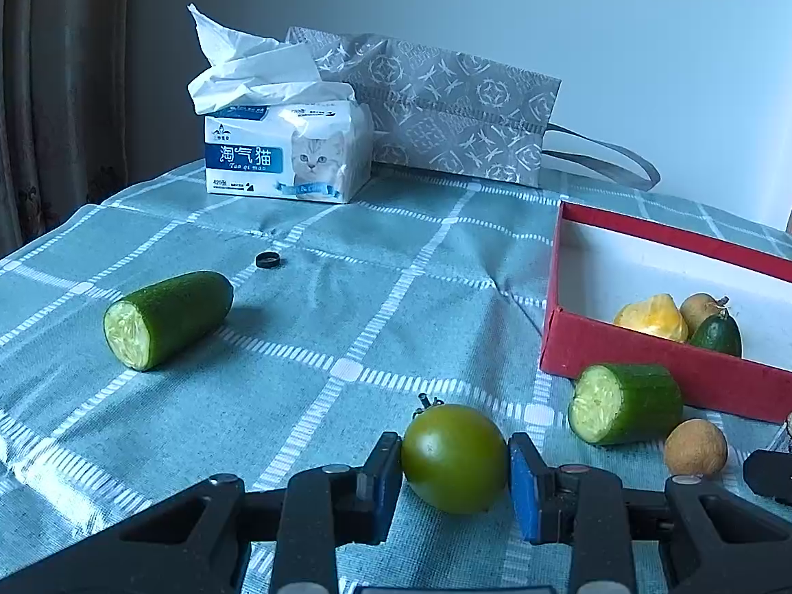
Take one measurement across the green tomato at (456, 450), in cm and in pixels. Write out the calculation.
True size ≈ 3.2 cm
Opposite edges: (441, 511), (467, 406)
Size in pixels = √((467 - 441)² + (511 - 406)²) = 108 px
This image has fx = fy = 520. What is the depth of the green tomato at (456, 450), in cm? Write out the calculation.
Depth = focal length · true size / size in pixels = 520 · 3.2 / 108 = 15.4 cm
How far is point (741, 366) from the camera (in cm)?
21.5
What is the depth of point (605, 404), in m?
0.20
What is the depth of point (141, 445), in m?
0.17
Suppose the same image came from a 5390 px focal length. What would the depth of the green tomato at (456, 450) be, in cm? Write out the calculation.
Depth = focal length · true size / size in pixels = 5390 · 3.2 / 108 = 159.7 cm
